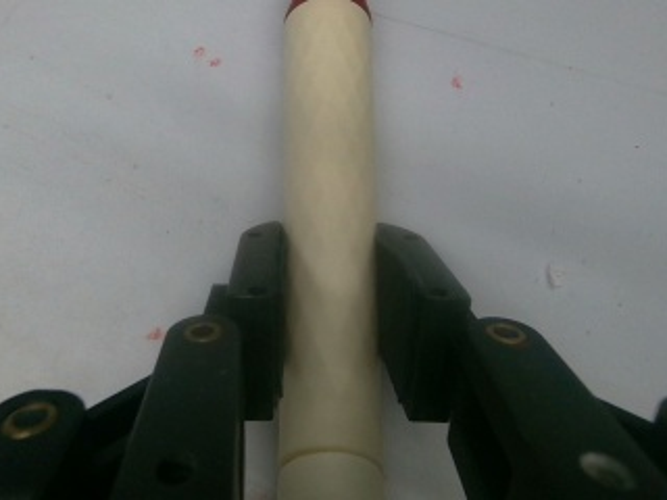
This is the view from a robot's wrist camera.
further back: the grey-bristled brush at pixel (328, 188) or the point at (413, 190):
the point at (413, 190)
viewer distance to the point at (107, 171):
115 millimetres
foreground pick, the point at (563, 244) vs the point at (272, 261):
the point at (272, 261)
the point at (661, 138) camera range:
136 millimetres
sensor-to-point at (272, 130) distance:
125 millimetres
